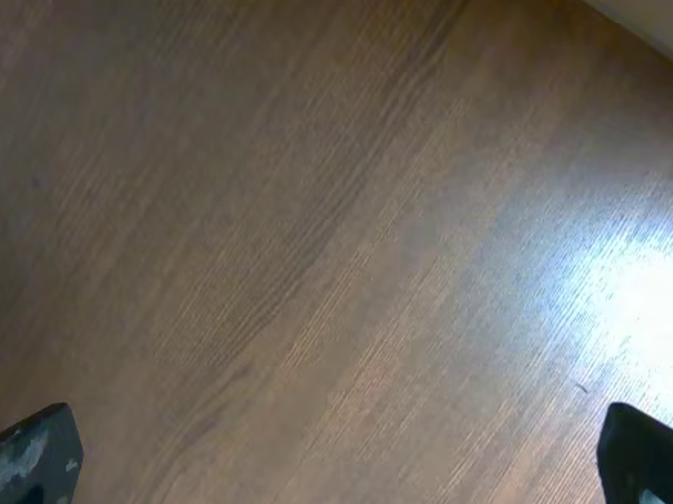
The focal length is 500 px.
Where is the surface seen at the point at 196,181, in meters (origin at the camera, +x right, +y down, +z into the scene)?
(-0.107, -0.054, 0.383)

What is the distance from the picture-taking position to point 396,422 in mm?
389

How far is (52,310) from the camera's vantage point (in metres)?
0.388

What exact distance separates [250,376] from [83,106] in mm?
244

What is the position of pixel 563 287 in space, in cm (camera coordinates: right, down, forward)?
(17.6, 2.7, 38.2)

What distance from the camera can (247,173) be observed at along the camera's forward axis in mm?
382

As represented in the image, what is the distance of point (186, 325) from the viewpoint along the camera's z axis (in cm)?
38.8

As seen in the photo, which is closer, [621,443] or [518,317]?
[621,443]

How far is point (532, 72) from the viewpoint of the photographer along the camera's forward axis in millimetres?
376

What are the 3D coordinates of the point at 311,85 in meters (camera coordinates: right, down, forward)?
(-0.019, -0.128, 0.379)

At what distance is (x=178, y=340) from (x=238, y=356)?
0.048 m

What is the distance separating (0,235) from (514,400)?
1.376 feet

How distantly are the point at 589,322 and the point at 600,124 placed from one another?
15.3 cm

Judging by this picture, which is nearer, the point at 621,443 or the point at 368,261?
the point at 621,443

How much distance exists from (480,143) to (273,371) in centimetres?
23.8

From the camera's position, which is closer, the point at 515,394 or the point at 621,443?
the point at 621,443

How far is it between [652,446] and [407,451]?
1.115 ft

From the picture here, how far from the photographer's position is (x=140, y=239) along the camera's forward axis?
385 millimetres

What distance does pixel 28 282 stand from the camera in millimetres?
387

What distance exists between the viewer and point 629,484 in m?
0.081

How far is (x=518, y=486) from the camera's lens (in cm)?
39.0
